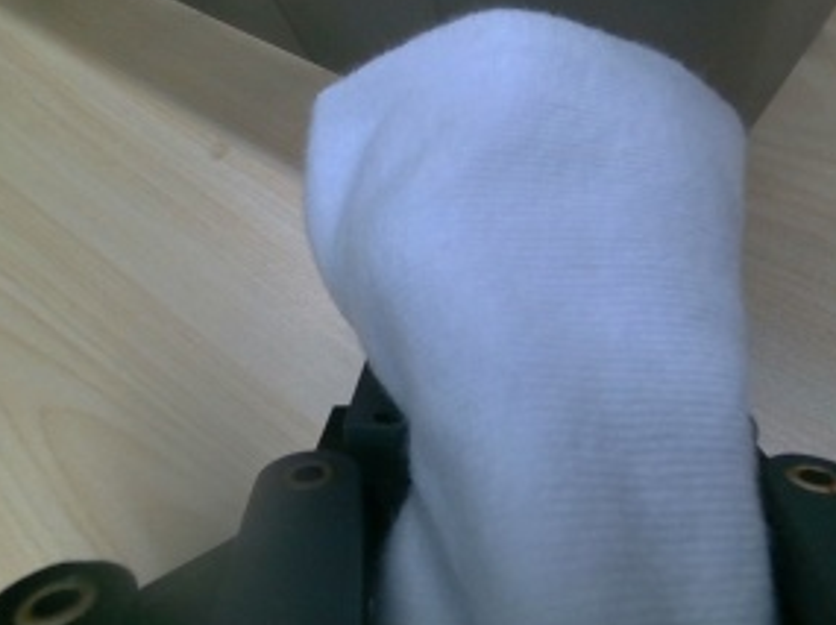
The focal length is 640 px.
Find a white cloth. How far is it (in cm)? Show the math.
Pixel: (523, 171)
Edges: (373, 363), (742, 340)
Apparent size = √((742 − 373)² + (363 − 340)²) = 370 px
Physical size ≈ 4.3 cm
Distance from the camera = focal length × physical size / apparent size = 640 × 4.3 / 370 = 7.4 cm
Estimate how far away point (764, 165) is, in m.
0.146
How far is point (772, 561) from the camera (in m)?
0.067
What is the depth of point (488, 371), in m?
0.066
